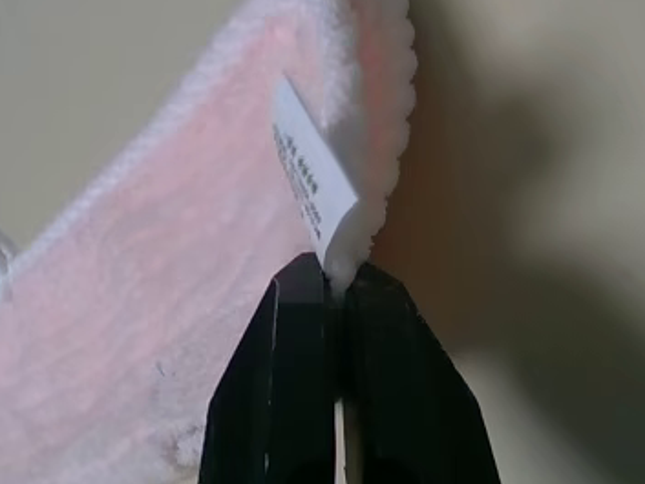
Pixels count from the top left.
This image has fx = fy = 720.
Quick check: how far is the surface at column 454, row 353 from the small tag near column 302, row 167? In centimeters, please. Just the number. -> 4.6
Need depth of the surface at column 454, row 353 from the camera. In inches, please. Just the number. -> 5.5
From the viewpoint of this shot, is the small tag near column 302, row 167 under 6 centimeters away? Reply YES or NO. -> NO
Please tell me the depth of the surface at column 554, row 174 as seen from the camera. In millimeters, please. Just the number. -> 129
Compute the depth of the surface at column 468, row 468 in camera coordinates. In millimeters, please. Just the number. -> 82
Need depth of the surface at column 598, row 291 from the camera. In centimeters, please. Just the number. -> 11.9
